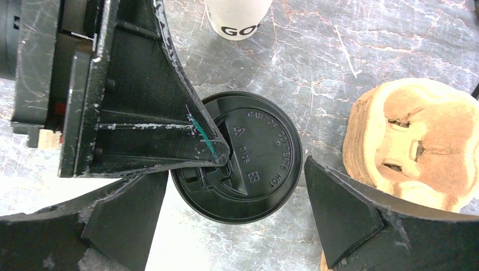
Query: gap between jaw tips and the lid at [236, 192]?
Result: 0.7 inches.
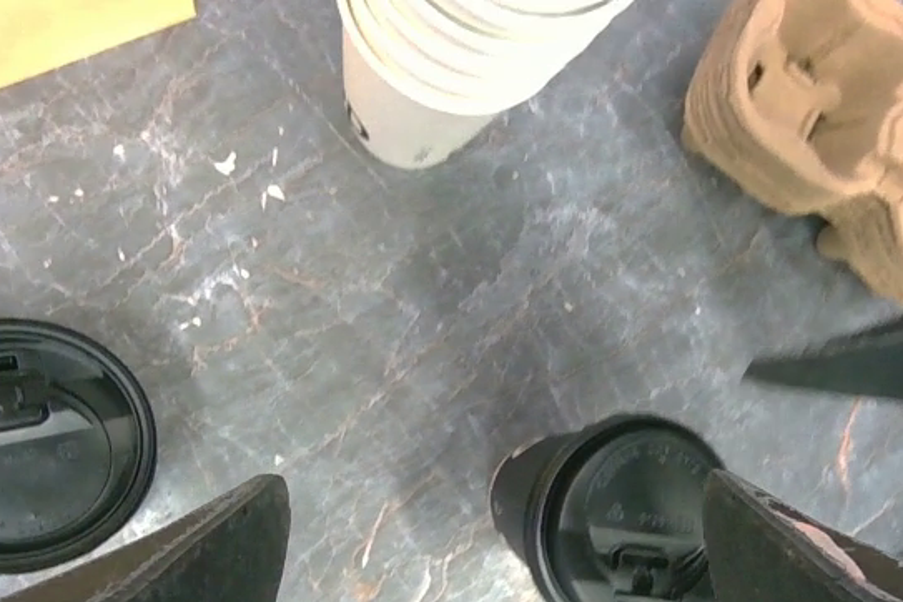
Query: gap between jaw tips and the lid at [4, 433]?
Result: 8.5 inches.
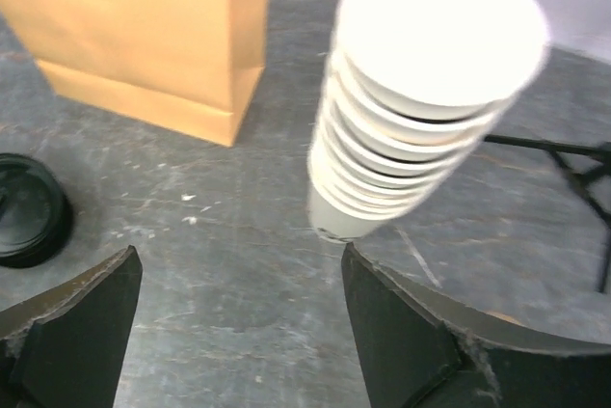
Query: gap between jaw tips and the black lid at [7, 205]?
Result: 11.5 inches.
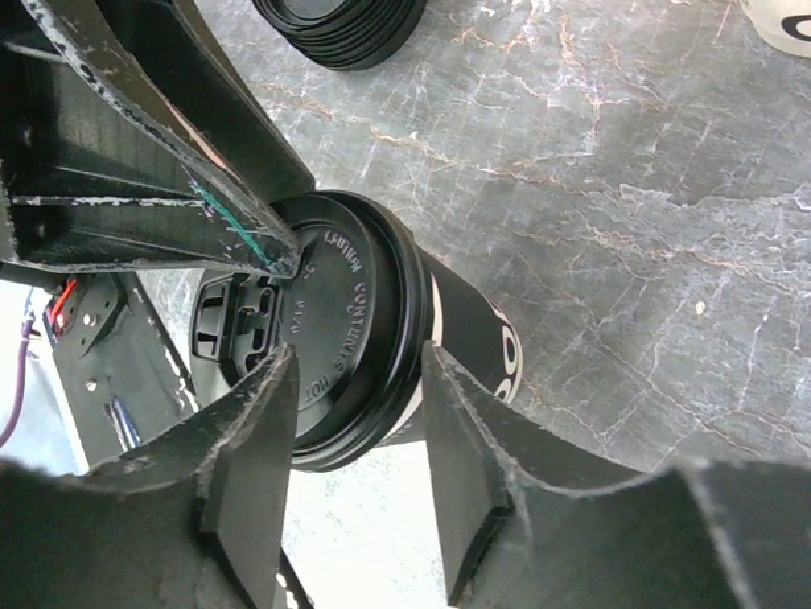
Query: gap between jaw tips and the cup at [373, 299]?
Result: 0.7 inches.
